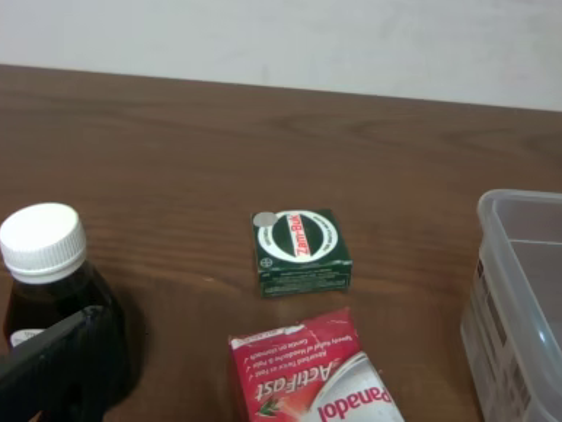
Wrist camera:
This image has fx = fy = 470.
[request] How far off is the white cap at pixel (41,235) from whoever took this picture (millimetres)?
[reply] Roughly 194 millimetres.
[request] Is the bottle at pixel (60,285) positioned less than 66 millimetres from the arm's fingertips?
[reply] Nope.
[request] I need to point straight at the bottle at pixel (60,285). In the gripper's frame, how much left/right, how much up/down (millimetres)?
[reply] 116 millimetres to the left and 64 millimetres down.
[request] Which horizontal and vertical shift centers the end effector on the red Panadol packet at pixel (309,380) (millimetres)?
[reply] 11 millimetres to the left and 128 millimetres down.
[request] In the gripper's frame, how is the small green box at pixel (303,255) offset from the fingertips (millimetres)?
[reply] 20 millimetres to the left, 127 millimetres down and 190 millimetres forward.
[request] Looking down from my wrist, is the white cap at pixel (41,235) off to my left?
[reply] Yep.
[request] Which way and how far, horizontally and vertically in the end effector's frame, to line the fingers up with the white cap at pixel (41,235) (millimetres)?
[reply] 120 millimetres to the left and 41 millimetres down.
